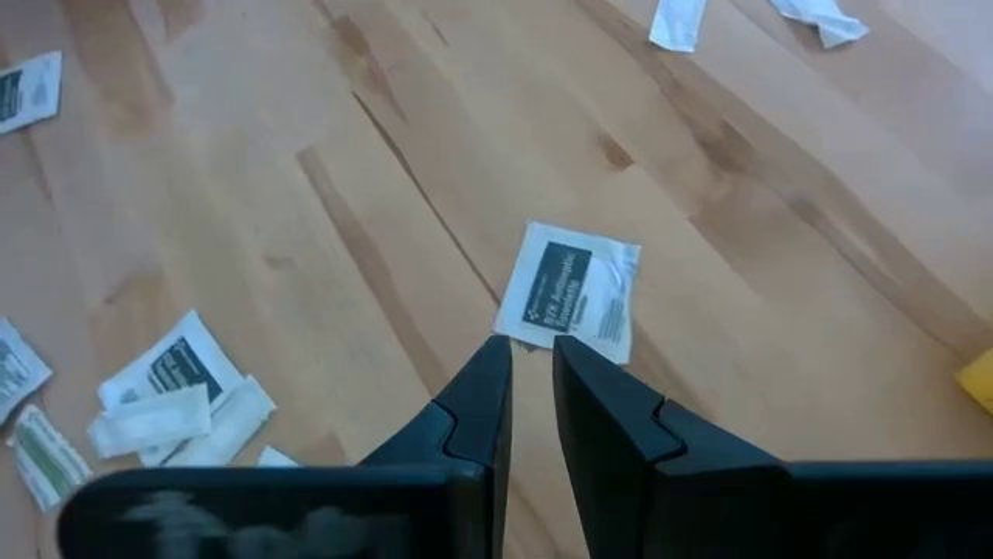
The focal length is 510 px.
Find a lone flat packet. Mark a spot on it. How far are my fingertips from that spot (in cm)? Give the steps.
Where the fingertips would meet: pixel (543, 363), depth ≈ 10.9 cm
Lone flat packet: pixel (571, 295), depth ≈ 21.0 cm
Forward = object depth - fingertip depth = 21.0 - 10.9 = 10.1 cm
Right of the fingertips ≈ 2.1 cm
Down from the fingertips ≈ -1.1 cm
Total distance = sqrt(forward^2 + right^2 + down^2) = sqrt(10.1^2 + 2.1^2 + (-1.1)^2) = 10.4 cm
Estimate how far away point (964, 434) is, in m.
0.171
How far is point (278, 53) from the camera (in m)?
0.284
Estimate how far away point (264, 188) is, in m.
0.258
